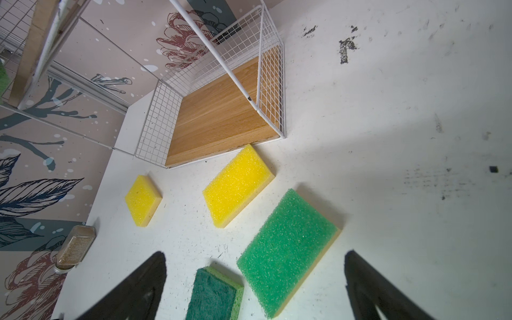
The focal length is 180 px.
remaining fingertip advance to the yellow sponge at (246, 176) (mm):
169
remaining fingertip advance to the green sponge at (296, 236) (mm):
81
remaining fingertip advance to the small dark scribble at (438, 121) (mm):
117
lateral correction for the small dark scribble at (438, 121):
right
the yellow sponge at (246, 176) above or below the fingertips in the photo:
above
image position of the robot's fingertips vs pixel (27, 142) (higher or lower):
lower
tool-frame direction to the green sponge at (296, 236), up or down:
down
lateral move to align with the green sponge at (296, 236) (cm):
right 5
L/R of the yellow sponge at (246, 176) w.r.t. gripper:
left
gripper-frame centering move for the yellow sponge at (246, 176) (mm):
left 11; down 58
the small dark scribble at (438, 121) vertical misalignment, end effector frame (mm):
up 35
